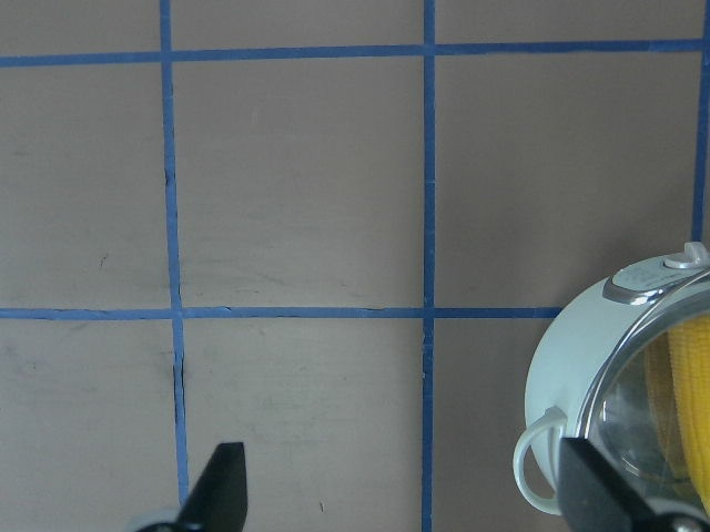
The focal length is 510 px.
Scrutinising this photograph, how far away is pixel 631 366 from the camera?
429mm

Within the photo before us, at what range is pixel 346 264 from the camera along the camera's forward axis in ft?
1.574

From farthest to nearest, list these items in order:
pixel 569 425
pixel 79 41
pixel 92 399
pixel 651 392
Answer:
1. pixel 92 399
2. pixel 79 41
3. pixel 651 392
4. pixel 569 425

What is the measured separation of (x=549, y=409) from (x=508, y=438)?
0.398ft

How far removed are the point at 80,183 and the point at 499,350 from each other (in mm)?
425

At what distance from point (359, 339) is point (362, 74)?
0.800ft

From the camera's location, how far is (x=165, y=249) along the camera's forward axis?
48.6 cm

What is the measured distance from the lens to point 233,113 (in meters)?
0.471

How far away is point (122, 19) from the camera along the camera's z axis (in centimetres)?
46.8

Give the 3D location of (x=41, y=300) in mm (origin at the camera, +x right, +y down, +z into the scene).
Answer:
(-309, 35, 497)

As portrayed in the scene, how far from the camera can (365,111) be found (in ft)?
1.528

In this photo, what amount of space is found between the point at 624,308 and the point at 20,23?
0.576 meters

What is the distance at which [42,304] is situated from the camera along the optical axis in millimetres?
497

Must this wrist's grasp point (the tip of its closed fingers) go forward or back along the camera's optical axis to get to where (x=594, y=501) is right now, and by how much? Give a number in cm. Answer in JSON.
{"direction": "back", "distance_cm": 3.8}

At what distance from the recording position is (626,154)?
18.05 inches

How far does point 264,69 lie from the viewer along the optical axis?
0.466 meters

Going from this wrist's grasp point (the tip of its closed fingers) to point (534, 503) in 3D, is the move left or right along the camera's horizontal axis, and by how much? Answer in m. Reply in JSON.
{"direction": "right", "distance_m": 0.112}

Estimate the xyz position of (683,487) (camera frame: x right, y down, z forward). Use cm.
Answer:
(26.9, 18.5, 42.4)

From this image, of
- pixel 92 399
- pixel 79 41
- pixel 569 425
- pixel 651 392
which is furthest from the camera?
pixel 92 399

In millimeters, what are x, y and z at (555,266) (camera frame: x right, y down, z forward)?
(179, 1, 471)

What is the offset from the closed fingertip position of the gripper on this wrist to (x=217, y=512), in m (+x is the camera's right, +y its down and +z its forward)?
(-0.044, -0.002, -0.043)

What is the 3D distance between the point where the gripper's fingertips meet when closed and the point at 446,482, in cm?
37.4

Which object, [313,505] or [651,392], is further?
[313,505]

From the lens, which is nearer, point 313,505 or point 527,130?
point 527,130

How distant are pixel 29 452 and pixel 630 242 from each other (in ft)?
2.022

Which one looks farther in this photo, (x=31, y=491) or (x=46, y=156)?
(x=31, y=491)

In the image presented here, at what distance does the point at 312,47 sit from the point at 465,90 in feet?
0.470
